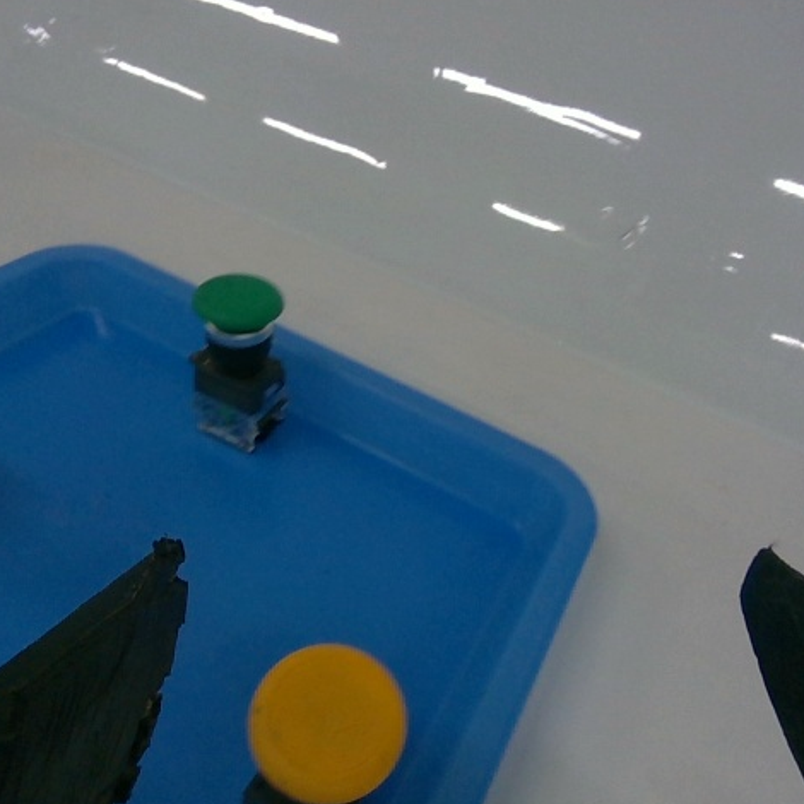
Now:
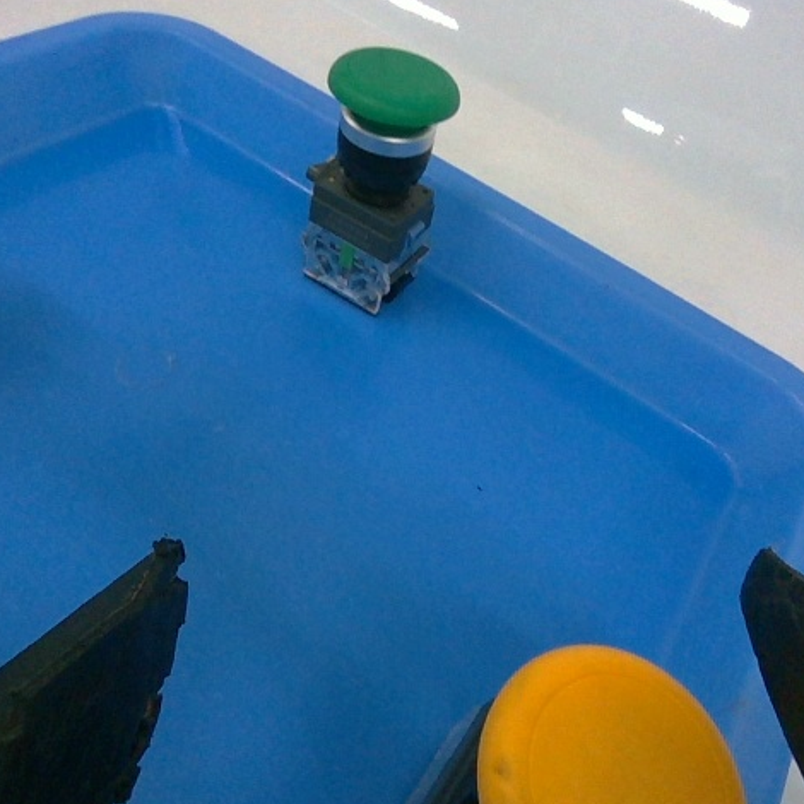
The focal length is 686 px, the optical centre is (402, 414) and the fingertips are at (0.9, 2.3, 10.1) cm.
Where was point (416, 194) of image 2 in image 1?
[268, 365]
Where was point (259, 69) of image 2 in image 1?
[159, 279]
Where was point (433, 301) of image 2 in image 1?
[298, 436]
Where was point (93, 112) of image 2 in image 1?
[36, 320]
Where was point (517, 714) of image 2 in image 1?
[272, 680]
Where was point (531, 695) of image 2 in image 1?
[281, 671]
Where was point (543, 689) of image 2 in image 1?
[289, 667]
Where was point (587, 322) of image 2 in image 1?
[410, 441]
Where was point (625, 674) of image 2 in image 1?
[338, 657]
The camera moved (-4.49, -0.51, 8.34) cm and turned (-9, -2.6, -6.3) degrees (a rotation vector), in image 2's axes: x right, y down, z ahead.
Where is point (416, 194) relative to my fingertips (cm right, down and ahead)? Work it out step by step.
Match in image 1: (268, 365)
Lens distortion: small
With the camera's turn undone = (268, 365) rotated by (9, 2.6, 6.3) degrees = (309, 242)
Shift in x = 309 - 416 = -107 px
Pixels from centre = 309 - 402 = -93 px
Depth = (focal length * move right - pixels from centre * move ahead) / shift = (686 * (-4.49) - (-93) * 8.34) / (-107) = (-3080.14 - (-775.62)) / (-107) = -2304.52 / (-107) = 21.5 cm
Right of the camera = (x - centre x) * depth / focal length = (416 - 402) * 21.5 / 686 = 0.4 cm
Down from the camera = (y - centre y) * depth / focal length = (194 - 414) * 21.5 / 686 = -6.9 cm
From the fingertips = (right, down, depth) - fingertips = (0.4, -6.9, 21.5) - (0.9, 2.3, 10.1) = (-0.5, -9.2, 11.4) cm
Would closing now pinch that exact spot? no
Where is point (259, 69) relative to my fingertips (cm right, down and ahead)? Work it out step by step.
Match in image 1: (159, 279)
Lens distortion: small
With the camera's turn undone = (159, 279) rotated by (9, 2.6, 6.3) degrees = (206, 140)
Shift in y = 140 - 69 = 71 px
Pixels from centre = 140 - 414 = -274 px
Depth = (focal length * move down - pixels from centre * move ahead) / shift = (686 * (-0.51) - (-274) * 8.34) / 71 = (-349.86 - (-2285.16)) / 71 = 1935.3 / 71 = 27.3 cm
Right of the camera ≈ -5.7 cm
Down from the camera ≈ -13.9 cm
From the fingertips = (right, down, depth) - fingertips = (-5.7, -13.9, 27.3) - (0.9, 2.3, 10.1) = (-6.6, -16.2, 17.2) cm
Would closing now pinch that exact spot? no
